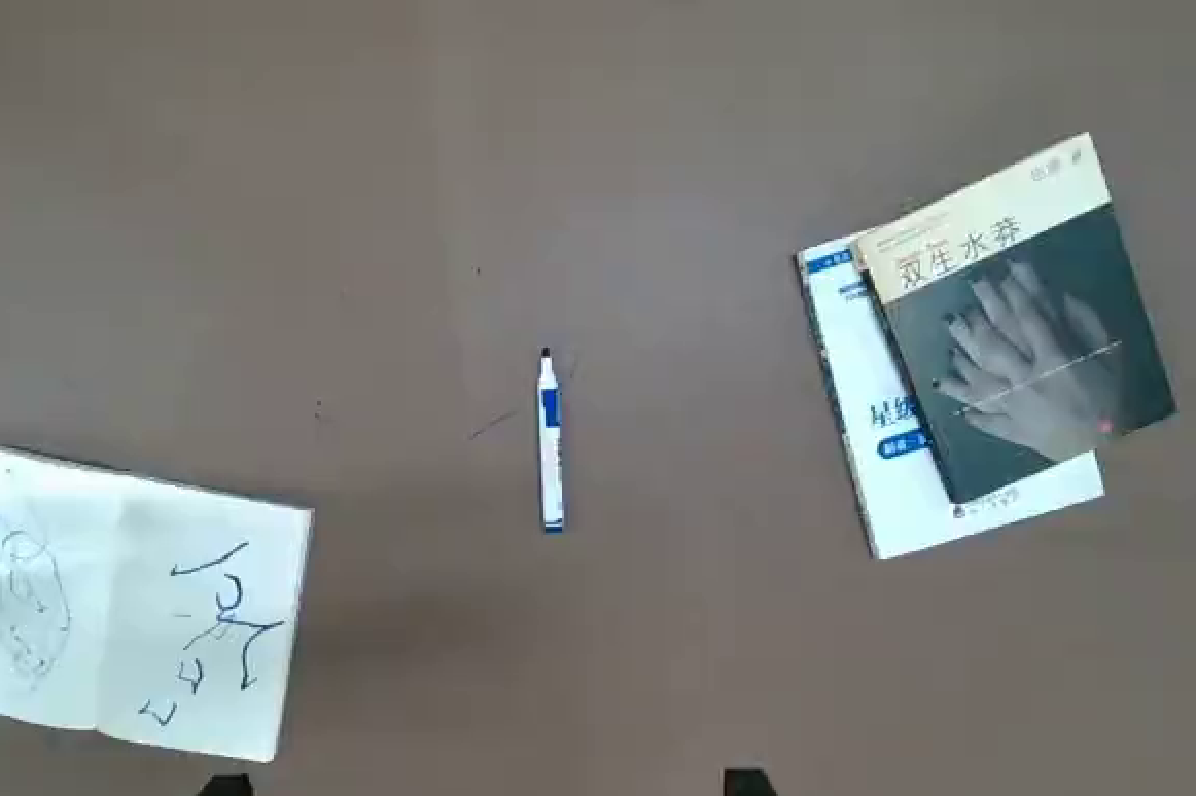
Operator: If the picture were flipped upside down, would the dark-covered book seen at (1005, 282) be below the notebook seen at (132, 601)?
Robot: Yes
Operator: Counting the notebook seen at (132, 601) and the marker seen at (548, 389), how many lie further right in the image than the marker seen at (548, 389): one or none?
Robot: None
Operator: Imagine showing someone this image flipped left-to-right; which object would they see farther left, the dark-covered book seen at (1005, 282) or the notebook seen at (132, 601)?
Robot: The dark-covered book
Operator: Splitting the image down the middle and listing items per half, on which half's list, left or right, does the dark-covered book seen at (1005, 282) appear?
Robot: Right
